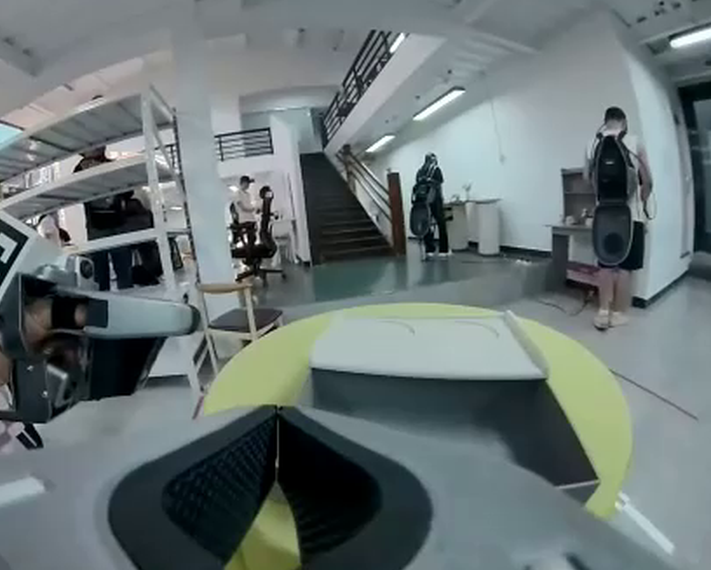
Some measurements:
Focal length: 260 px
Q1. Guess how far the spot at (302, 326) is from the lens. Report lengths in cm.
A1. 57.6 cm.

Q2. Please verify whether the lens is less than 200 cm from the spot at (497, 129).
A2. No.

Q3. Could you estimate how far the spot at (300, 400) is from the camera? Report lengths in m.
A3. 0.269 m.

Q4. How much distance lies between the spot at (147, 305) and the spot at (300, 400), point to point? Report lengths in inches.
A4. 7.3 in.

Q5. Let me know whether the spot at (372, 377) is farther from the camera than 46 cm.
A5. No.

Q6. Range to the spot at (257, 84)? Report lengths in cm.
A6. 525.1 cm.

